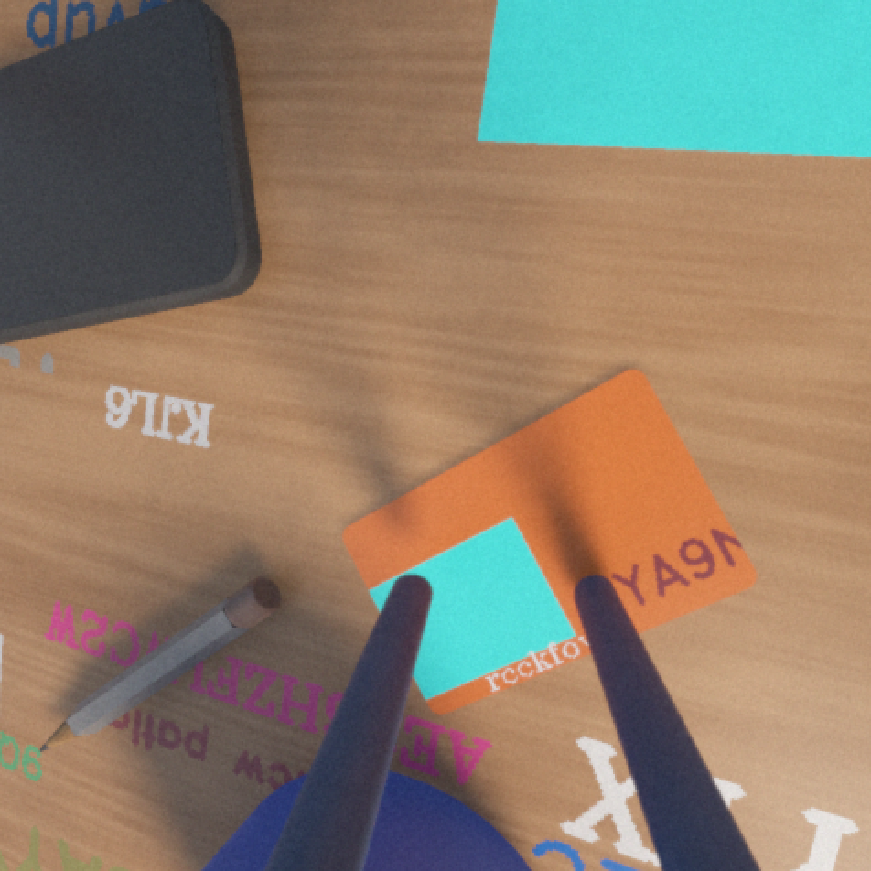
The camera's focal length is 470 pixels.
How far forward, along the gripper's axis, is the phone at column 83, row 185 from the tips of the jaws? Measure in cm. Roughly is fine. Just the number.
4
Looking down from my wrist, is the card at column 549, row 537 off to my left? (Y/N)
N.
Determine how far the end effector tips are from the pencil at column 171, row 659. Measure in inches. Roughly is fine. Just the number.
4
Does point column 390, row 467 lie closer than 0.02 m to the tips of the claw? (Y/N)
N.
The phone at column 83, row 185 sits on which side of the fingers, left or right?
left
